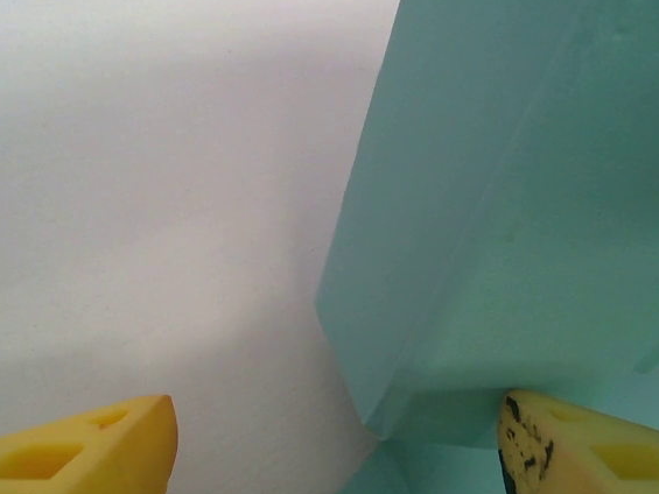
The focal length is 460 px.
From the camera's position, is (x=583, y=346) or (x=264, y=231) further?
(x=264, y=231)

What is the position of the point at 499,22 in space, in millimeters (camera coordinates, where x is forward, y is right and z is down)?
(62, 23, -31)

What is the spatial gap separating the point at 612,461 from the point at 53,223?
5.89 inches

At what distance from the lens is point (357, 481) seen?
0.126 metres

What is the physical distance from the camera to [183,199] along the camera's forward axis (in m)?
0.154

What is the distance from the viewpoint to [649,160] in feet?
0.204

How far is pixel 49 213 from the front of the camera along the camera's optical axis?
138 millimetres

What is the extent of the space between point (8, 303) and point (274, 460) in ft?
0.275

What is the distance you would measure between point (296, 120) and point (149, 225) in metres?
0.075

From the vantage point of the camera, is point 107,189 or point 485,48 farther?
point 107,189

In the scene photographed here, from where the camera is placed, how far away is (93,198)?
0.475ft

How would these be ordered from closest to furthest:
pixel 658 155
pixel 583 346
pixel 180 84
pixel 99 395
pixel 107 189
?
pixel 658 155, pixel 583 346, pixel 99 395, pixel 107 189, pixel 180 84

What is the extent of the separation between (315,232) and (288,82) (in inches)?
2.97

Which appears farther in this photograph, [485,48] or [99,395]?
[99,395]

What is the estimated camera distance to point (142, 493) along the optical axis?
0.081 meters

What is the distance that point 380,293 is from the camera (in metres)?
0.093

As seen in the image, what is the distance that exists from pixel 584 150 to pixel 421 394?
2.10 inches

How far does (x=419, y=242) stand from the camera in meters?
0.080

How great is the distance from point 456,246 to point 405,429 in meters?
0.047

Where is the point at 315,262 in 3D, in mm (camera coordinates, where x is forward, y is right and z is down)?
(157, -5, 5)

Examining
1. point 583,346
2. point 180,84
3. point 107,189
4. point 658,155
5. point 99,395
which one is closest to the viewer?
point 658,155

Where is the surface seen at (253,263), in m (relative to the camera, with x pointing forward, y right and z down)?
(0.150, -0.025, 0.006)

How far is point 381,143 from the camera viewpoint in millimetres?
92
